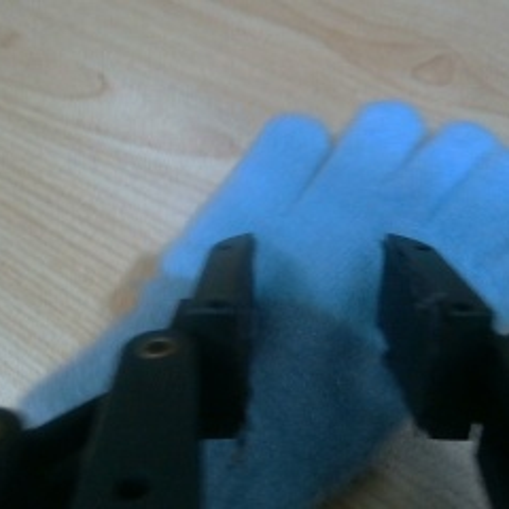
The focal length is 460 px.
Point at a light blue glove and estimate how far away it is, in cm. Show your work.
Location: (450, 189)
Edge pixels: (213, 200), (397, 422)
Size in the image = √((397 − 213)² + (422 − 200)²) = 288 px
Actual size ≈ 6.2 cm
Depth = focal length × actual size ÷ size in the image = 460 × 6.2 ÷ 288 = 9.9 cm
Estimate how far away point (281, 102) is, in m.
0.14
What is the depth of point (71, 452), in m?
0.06
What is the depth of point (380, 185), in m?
0.11
